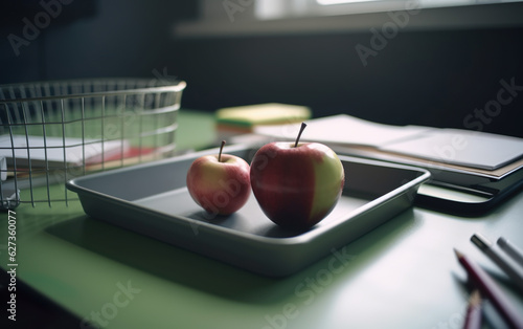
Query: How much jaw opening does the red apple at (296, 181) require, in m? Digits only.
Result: 0.080
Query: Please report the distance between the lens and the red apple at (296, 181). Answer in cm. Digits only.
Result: 51.1
